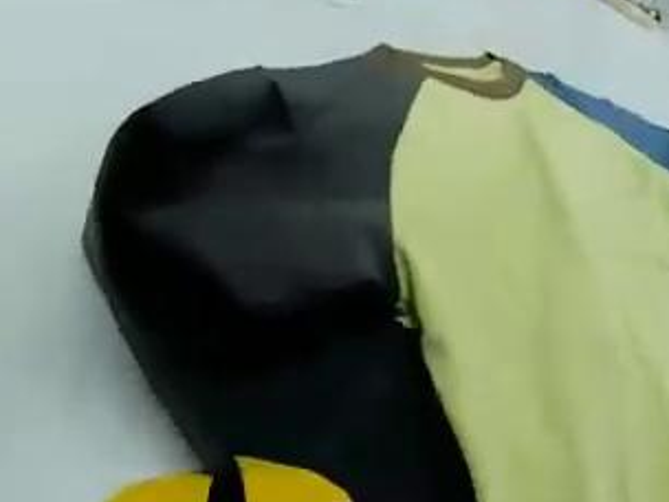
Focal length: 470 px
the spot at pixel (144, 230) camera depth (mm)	135
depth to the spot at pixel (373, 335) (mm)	151
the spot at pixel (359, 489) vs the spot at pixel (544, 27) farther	spot at pixel (544, 27)
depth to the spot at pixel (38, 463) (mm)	108
